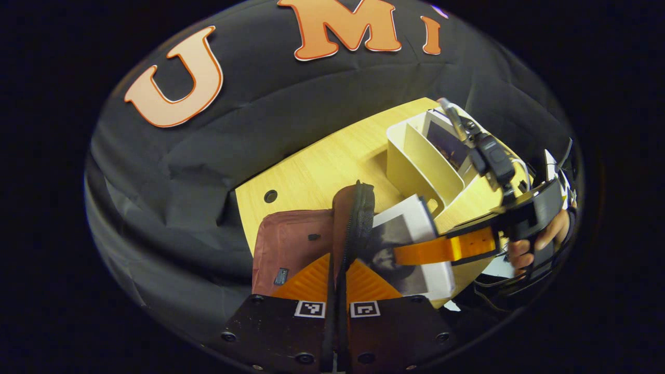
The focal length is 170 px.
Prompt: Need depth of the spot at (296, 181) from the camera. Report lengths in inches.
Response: ~22.6 inches

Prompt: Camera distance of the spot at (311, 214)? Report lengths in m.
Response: ~0.397 meters

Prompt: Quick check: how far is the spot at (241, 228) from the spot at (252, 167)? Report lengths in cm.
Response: ~26.0 centimeters

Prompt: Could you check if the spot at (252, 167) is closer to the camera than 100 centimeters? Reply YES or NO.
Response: YES

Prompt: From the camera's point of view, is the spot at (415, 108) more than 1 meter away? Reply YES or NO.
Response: NO

